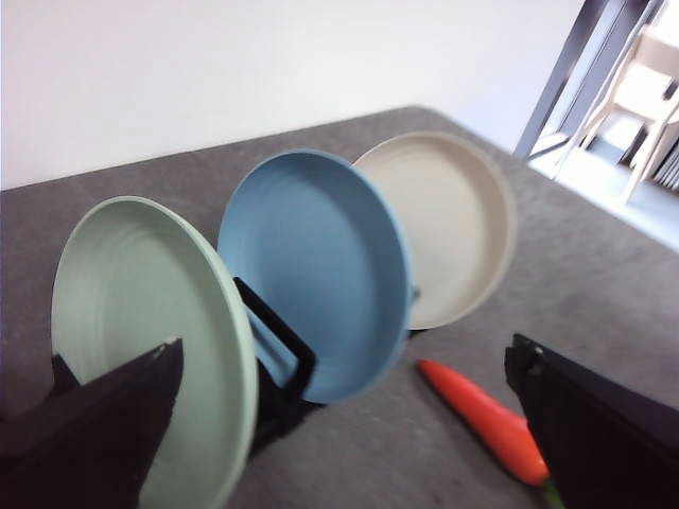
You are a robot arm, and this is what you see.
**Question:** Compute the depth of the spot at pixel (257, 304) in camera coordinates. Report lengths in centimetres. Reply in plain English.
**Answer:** Somewhere near 41.2 centimetres.

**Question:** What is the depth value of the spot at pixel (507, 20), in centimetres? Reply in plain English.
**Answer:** Looks like 108.0 centimetres.

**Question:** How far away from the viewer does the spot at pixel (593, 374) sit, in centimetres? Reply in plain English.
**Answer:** Approximately 8.8 centimetres.

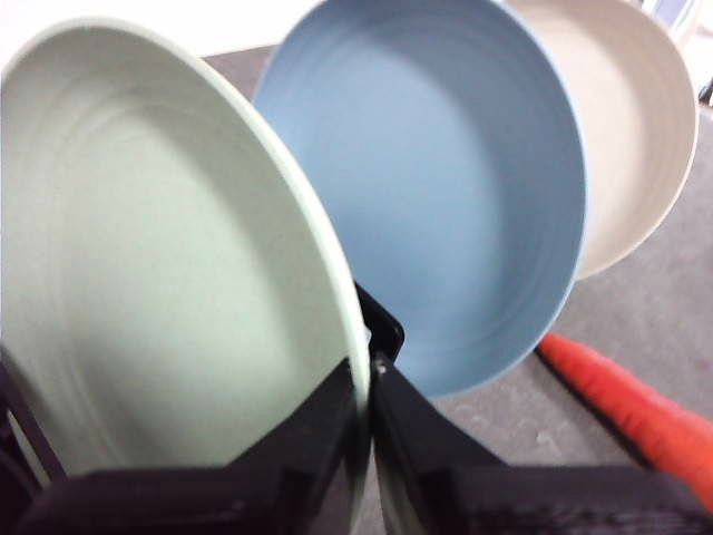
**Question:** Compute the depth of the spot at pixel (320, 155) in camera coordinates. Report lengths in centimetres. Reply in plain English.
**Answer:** Somewhere near 30.9 centimetres.

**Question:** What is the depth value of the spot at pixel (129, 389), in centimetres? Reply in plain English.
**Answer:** Looks like 18.6 centimetres.

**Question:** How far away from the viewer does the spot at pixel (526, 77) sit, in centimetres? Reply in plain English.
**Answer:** Approximately 20.3 centimetres.

